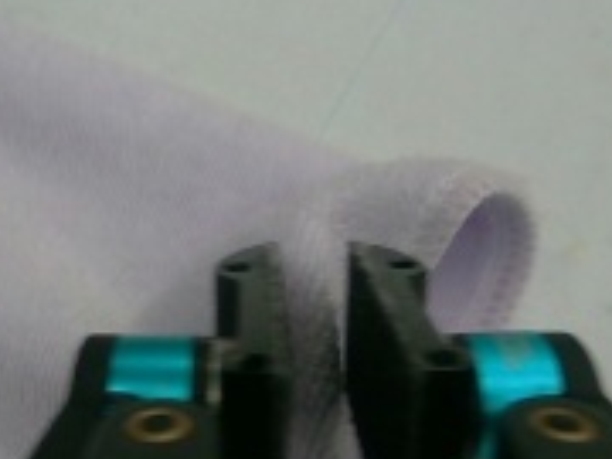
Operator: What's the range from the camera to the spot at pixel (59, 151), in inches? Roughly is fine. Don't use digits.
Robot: Six inches.
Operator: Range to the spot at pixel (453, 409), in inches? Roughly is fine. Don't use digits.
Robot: Three inches.
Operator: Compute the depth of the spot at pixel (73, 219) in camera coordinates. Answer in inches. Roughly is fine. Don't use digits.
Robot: Six inches.
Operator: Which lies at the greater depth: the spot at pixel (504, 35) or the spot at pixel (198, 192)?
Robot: The spot at pixel (504, 35).
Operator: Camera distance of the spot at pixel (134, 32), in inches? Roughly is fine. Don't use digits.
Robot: Seven inches.
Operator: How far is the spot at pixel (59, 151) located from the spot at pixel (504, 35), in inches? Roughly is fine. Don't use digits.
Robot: Four inches.
